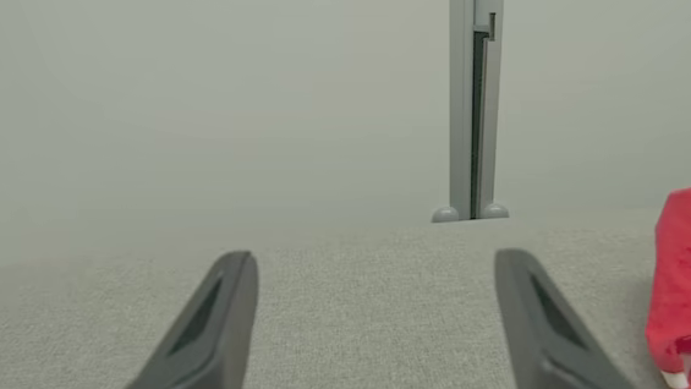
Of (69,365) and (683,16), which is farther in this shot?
(683,16)

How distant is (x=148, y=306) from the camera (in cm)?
40.6

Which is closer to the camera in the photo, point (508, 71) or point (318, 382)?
point (318, 382)

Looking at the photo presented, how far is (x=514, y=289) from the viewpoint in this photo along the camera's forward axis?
0.093 metres

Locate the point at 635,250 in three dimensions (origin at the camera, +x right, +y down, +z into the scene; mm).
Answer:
(209, 39, 417)

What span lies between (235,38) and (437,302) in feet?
1.654

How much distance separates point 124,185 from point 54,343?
47.3cm

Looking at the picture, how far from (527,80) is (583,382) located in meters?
0.767

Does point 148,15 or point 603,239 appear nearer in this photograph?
point 603,239

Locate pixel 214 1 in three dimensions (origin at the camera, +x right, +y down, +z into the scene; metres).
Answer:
(-0.155, -0.231, 0.742)

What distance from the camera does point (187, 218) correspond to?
84.4 cm

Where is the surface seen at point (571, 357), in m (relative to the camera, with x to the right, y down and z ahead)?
(0.030, 0.021, 0.077)

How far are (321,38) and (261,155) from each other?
17.3 cm

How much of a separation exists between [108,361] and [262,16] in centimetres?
51.0

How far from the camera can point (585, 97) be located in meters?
0.797

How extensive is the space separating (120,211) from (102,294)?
1.399 ft

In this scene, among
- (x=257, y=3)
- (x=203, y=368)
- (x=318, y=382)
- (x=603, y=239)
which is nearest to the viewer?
(x=203, y=368)

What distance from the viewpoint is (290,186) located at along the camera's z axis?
83.4 centimetres

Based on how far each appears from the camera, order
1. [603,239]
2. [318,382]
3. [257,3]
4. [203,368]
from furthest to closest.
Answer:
[257,3] > [603,239] > [318,382] > [203,368]

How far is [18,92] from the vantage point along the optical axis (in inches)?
30.42

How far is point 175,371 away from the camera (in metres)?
0.079

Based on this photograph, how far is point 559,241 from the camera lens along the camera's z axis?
1.465 ft

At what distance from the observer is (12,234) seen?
0.843 m
